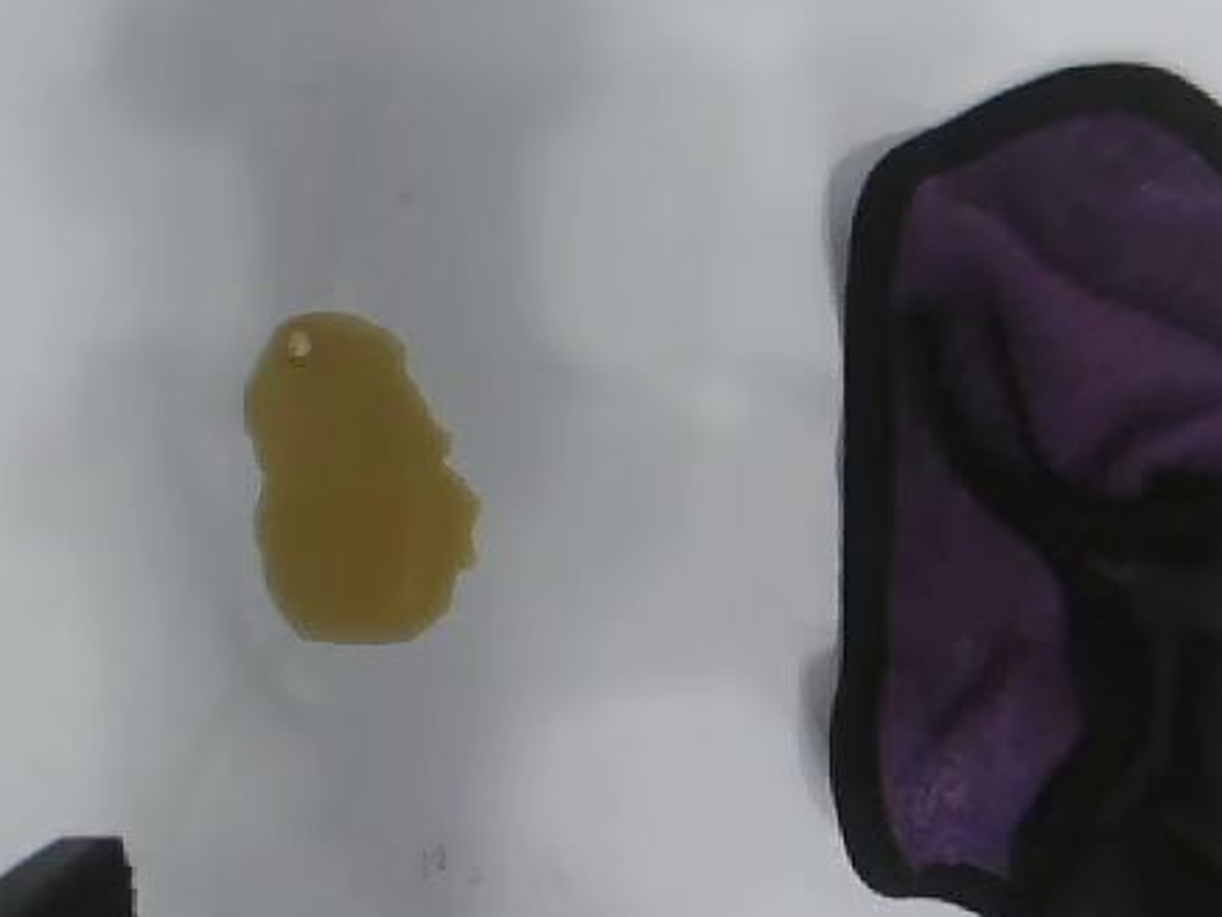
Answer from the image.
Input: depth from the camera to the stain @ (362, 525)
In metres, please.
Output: 0.308 m.
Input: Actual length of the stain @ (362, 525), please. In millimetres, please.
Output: 70 mm.
